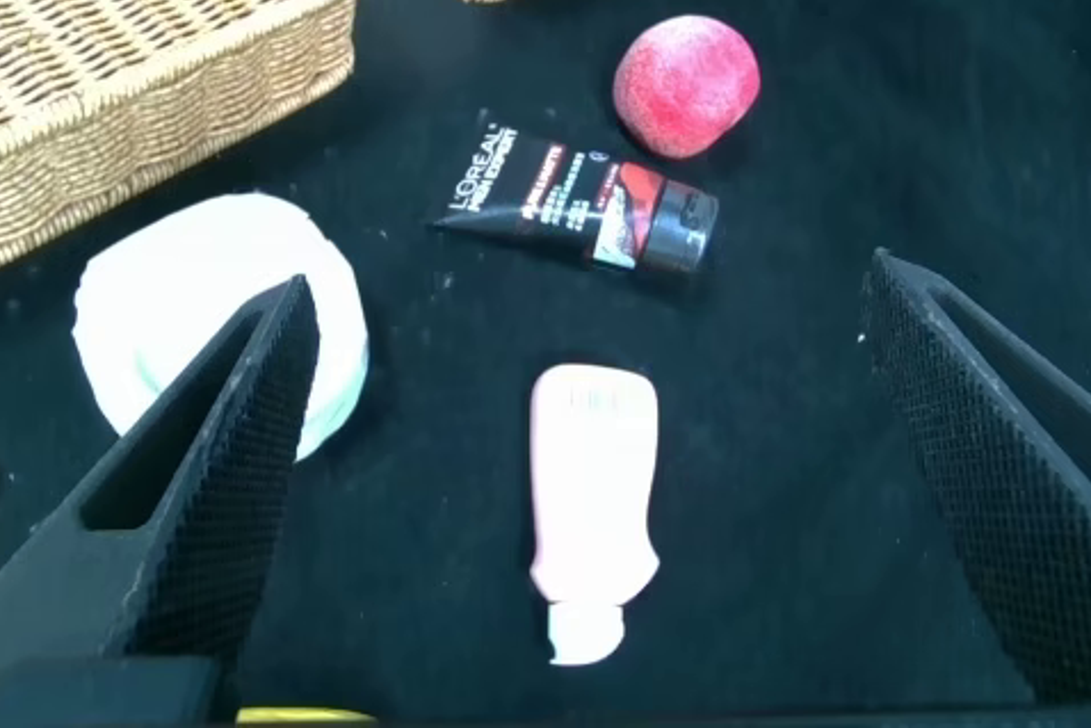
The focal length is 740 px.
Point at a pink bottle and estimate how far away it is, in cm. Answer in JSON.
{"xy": [592, 487], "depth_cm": 29.1}
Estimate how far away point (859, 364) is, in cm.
39.1
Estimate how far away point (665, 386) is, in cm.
35.1
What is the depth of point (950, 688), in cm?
33.2
